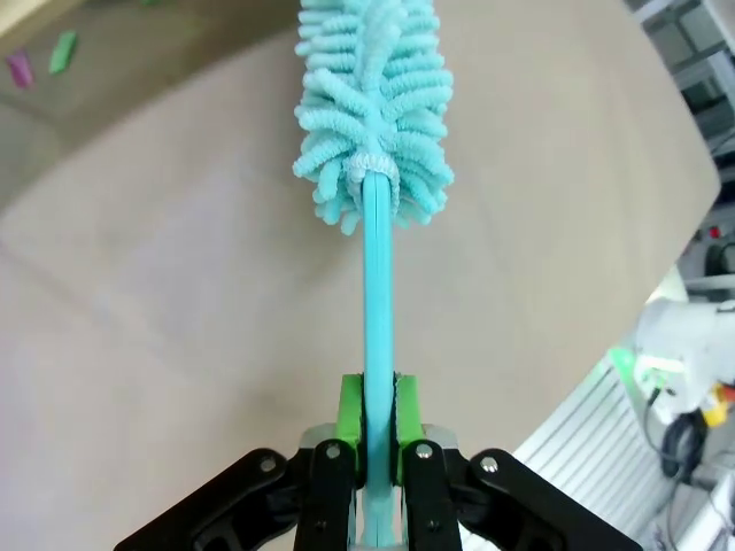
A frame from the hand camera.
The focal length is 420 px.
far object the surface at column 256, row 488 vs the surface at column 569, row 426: the surface at column 569, row 426
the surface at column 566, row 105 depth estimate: 38 cm
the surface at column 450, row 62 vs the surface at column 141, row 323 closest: the surface at column 141, row 323
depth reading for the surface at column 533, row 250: 36 cm
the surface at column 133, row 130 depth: 26 cm
